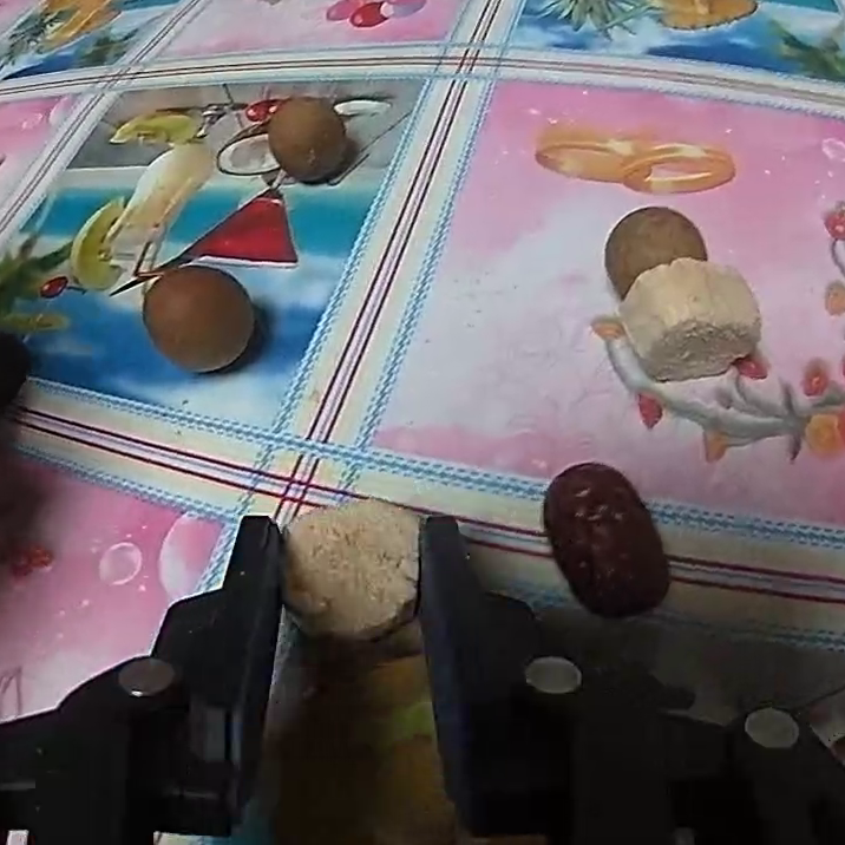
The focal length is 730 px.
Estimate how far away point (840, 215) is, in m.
0.151
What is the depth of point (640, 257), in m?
0.137
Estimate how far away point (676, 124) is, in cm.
18.2
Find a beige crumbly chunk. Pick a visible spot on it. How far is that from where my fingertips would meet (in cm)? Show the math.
Where the fingertips would meet: at (353, 549), depth ≈ 12.9 cm
Beige crumbly chunk: at (357, 559), depth ≈ 11.7 cm
Forward = object depth - fingertip depth = 11.7 - 12.9 = -1.2 cm
Right of the fingertips ≈ 0.0 cm
Down from the fingertips ≈ -0.2 cm
Total distance = √(forward² + right² + down²) = √((-1.2)² + 0.0² + (-0.2)²) = 1.2 cm
